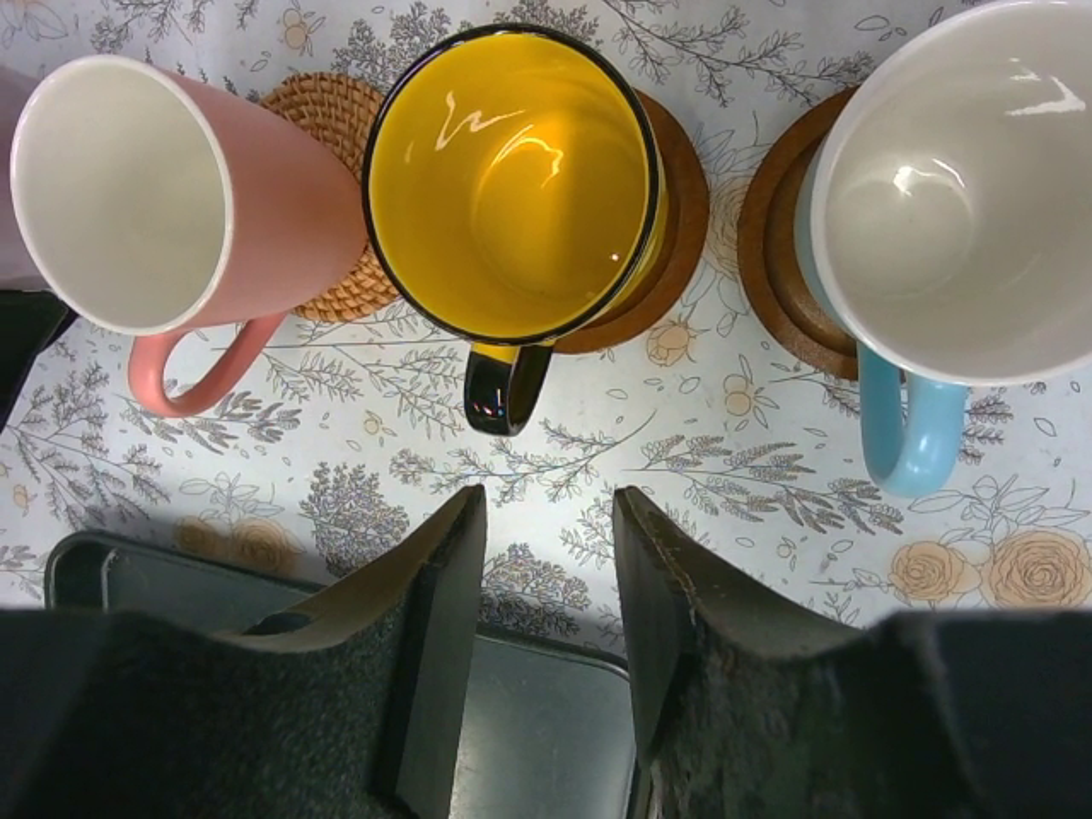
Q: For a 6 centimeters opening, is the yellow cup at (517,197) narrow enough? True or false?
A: False.
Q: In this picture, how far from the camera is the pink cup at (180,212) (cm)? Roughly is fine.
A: 25 centimeters.
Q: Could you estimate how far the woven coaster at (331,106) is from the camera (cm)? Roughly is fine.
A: 29 centimeters.
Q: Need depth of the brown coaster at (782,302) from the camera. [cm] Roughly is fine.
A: 26 centimeters.
